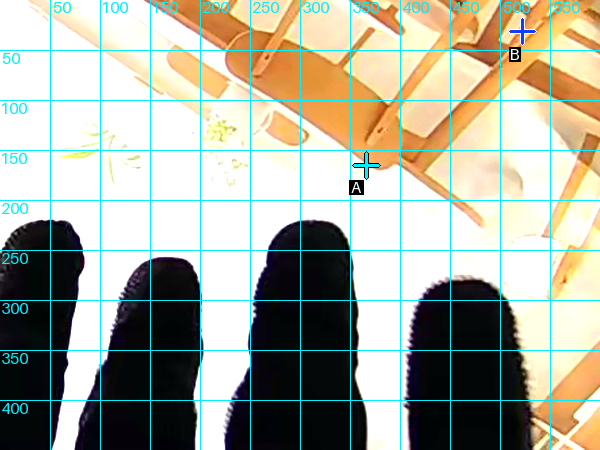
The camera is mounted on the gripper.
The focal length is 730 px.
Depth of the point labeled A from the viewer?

I'd estimate 68.3 cm.

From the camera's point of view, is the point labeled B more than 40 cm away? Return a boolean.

true

